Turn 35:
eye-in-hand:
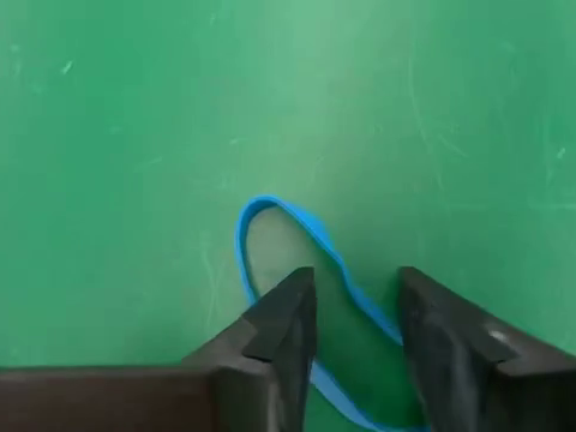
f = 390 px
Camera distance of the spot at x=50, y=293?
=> 103 millimeters.
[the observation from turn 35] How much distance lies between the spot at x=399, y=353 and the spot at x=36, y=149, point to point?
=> 111 millimeters.
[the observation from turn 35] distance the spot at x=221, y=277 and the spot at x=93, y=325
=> 34 millimeters.
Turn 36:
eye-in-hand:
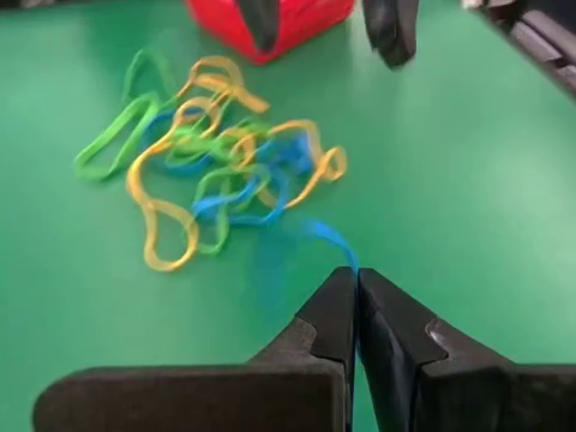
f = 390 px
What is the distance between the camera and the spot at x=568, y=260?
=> 237 millimeters.
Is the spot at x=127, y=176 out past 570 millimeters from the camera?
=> No.
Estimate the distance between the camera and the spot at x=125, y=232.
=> 243 millimeters.
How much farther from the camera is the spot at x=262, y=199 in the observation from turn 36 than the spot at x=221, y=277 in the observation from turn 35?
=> 153 millimeters.
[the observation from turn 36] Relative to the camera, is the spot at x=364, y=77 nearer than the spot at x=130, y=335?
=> No.
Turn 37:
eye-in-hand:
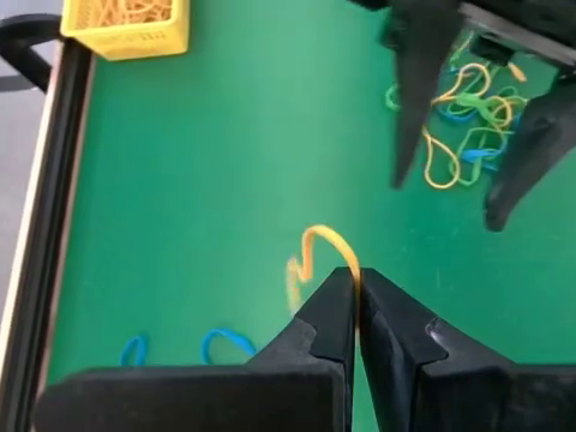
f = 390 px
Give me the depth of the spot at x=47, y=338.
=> 362 millimeters.
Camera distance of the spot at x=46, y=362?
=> 356 millimeters.
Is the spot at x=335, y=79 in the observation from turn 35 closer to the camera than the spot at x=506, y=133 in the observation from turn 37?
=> Yes.
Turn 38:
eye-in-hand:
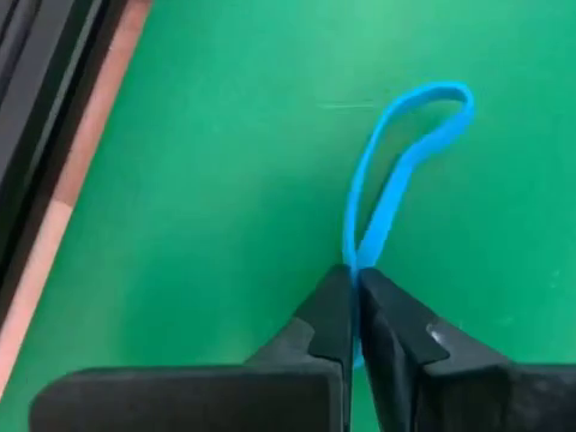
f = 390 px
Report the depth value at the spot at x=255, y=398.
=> 36 millimeters.
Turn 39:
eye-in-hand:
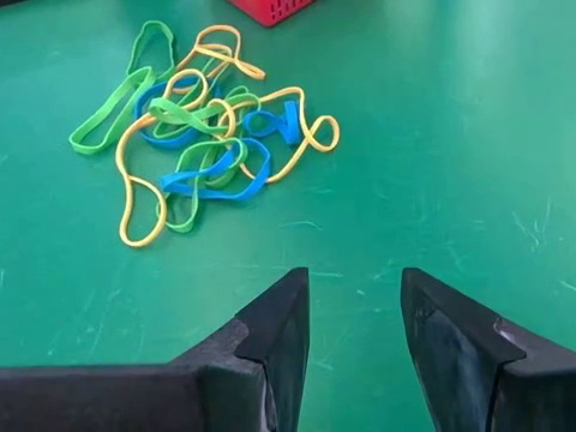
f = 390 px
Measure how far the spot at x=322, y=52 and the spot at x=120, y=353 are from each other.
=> 234 millimeters.
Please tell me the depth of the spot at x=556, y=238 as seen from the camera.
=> 185 millimeters.
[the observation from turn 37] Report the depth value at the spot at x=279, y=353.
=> 61 millimeters.
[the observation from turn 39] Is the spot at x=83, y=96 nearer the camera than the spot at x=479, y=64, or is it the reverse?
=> The spot at x=479, y=64.
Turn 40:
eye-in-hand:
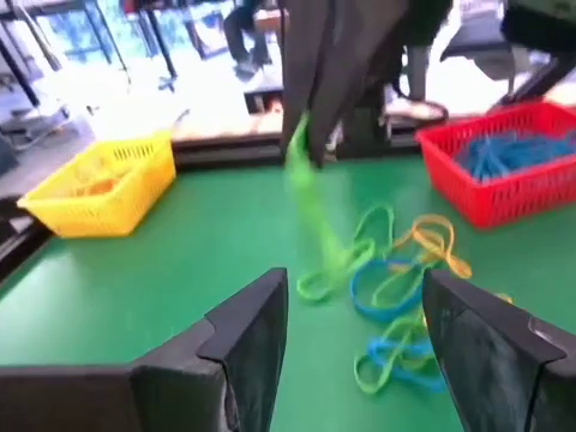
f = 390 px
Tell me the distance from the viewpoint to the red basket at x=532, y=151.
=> 342 millimeters.
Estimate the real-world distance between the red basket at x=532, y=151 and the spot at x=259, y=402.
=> 364 millimeters.
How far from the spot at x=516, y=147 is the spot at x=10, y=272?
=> 530 millimeters.
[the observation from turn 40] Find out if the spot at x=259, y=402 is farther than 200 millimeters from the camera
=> No.
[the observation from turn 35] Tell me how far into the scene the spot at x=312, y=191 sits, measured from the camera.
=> 104 millimeters.
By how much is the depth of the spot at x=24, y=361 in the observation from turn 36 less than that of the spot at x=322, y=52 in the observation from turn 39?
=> 84 millimeters.
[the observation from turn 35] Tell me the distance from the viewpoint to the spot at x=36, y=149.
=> 111 millimeters.
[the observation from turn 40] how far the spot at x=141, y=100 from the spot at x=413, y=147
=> 3845 millimeters.
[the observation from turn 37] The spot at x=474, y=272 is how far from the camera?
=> 319 millimeters.
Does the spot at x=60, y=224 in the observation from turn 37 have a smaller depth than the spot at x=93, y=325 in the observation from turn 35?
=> No.
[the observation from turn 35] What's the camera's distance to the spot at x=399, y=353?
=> 95 millimeters.
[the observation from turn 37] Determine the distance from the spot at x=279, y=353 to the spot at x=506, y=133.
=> 354 millimeters.
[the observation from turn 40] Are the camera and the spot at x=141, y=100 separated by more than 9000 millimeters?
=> No.
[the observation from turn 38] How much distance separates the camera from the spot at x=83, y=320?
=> 110 millimeters.
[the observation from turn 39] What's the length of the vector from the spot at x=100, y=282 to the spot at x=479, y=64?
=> 273 millimeters.
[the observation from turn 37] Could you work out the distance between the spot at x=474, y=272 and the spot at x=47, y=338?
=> 381 millimeters.
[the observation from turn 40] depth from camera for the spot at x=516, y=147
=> 356 millimeters.
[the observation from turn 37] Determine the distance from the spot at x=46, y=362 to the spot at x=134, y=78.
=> 292 millimeters.
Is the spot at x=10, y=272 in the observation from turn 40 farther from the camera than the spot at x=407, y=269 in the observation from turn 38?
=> Yes.
